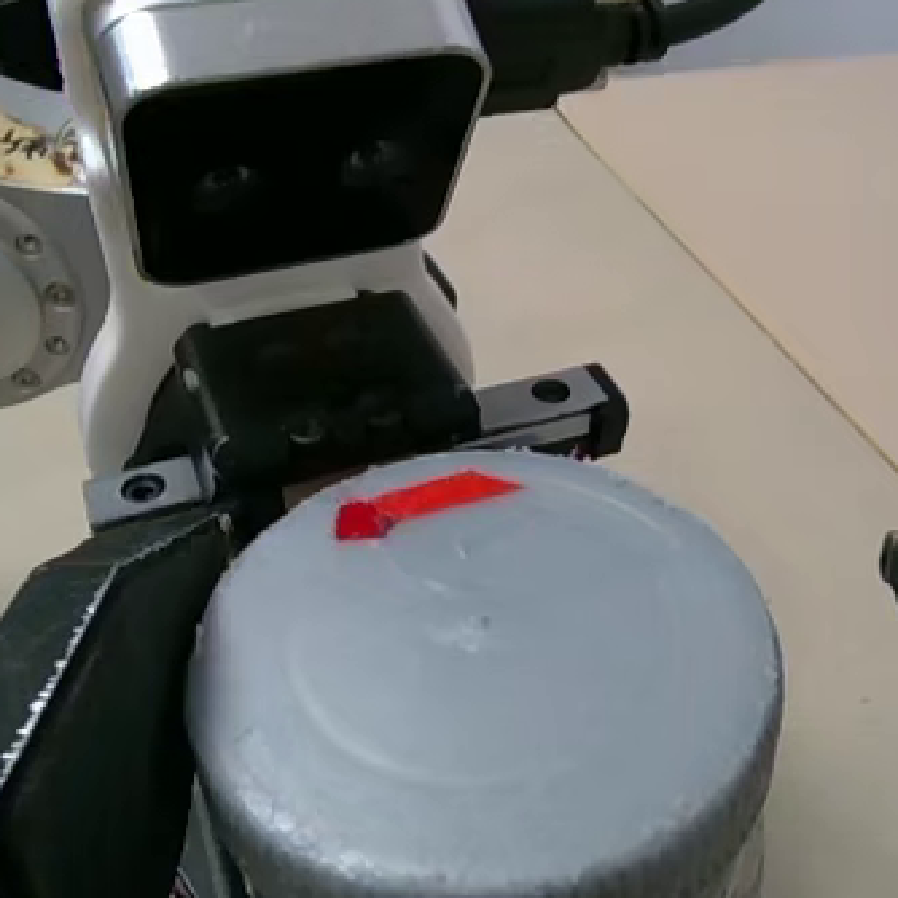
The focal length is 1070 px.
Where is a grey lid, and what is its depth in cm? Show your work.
Pixel: (482, 729)
Endpoints: (192, 686), (774, 730)
Size in pixels = sqrt((774 - 192)**2 + (730 - 686)**2) = 584 px
Actual size ~ 4.4 cm
Distance from the camera = focal length * actual size / size in pixels = 1070 * 4.4 / 584 = 8.1 cm
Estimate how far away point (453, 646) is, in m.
0.085
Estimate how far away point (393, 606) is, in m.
0.089
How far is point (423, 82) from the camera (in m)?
0.118
